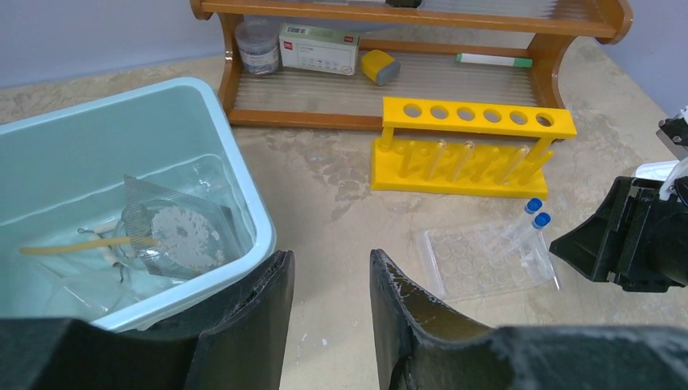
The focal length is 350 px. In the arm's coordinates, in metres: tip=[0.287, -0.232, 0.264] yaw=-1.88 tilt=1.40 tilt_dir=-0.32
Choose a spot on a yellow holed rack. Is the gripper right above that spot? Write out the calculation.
Yellow holed rack: at (488, 178)
Spot straight below the gripper: (327, 349)
Offset right in the picture: about 0.206 m
Offset up in the picture: about 0.209 m
Picture right, in the arm's axes = (cos(yaw), sin(yaw)) = (cos(-1.88), sin(-1.88)) = (-0.304, -0.953)
Picture up, in the arm's axes = (-sin(yaw), cos(yaw)) = (0.953, -0.304)
Move = offset right * picture right + offset up * picture up = 0.206 * (-0.304, -0.953) + 0.209 * (0.953, -0.304) = (0.137, -0.260) m
Goal = tip + move = (0.287, -0.232) + (0.137, -0.260) = (0.424, -0.492) m
Length of the move = sqrt(0.137^2 + (-0.260)^2) = 0.294 m
Lined up (within 0.02 m)? 0.294 >= 0.02, so no
